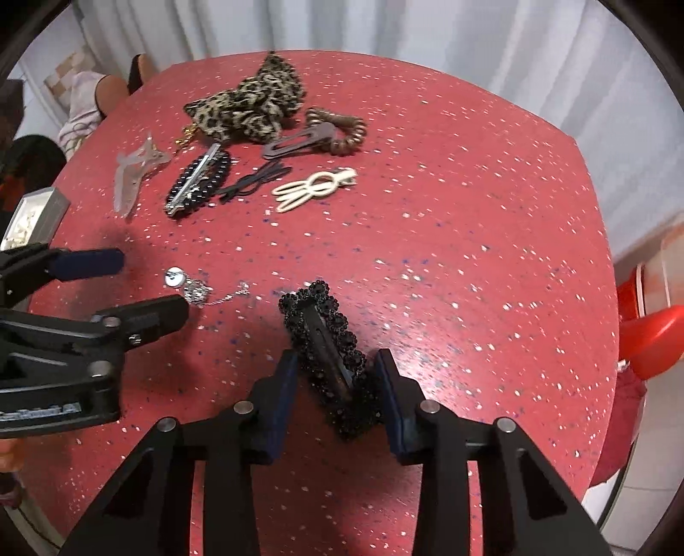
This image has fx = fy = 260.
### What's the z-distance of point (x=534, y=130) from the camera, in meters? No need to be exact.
Depth: 0.21 meters.

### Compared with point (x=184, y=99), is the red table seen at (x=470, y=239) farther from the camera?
no

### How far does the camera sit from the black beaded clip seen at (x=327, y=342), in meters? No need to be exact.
Roughly 0.12 meters from the viewpoint.

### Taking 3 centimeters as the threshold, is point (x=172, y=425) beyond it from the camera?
yes

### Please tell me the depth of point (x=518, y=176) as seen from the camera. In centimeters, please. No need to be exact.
Roughly 17 centimeters.

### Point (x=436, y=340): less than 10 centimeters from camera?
no

